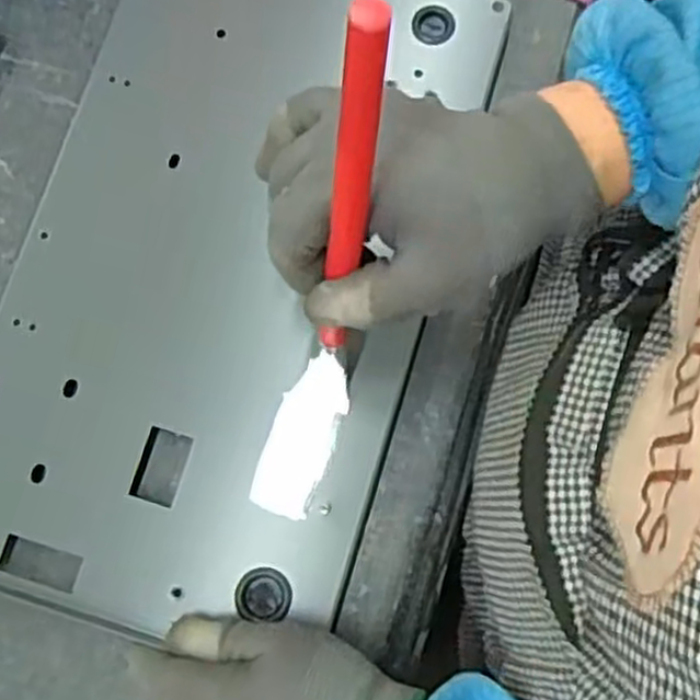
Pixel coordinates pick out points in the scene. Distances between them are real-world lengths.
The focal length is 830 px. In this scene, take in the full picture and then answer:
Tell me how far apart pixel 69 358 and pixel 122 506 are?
0.297ft

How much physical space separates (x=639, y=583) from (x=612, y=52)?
20.7 cm

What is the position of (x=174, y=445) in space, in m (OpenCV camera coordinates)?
(-0.100, 0.054, 0.473)

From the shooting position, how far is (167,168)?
49.6cm

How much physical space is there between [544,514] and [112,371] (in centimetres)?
26.2

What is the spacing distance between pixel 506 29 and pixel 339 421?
0.866 ft

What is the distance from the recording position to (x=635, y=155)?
320 millimetres

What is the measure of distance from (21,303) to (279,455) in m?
0.179

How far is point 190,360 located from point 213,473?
66 millimetres

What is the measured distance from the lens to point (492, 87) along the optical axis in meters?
0.502

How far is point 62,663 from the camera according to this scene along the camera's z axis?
0.466m

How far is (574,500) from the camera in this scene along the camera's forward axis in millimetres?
336

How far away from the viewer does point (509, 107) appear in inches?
13.41

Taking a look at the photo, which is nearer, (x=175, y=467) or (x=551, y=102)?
(x=551, y=102)

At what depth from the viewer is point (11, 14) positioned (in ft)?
1.772

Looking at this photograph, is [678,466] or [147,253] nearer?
[678,466]

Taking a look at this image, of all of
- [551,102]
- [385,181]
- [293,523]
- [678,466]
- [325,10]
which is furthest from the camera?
[325,10]

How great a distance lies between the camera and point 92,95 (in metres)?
0.509

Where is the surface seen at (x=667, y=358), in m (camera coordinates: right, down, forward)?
(0.102, 0.003, 0.265)

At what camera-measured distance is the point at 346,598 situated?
0.462m

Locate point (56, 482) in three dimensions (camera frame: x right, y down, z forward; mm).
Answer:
(-165, 74, 469)

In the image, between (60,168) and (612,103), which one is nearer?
(612,103)

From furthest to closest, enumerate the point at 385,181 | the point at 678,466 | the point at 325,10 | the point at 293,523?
the point at 325,10, the point at 293,523, the point at 385,181, the point at 678,466
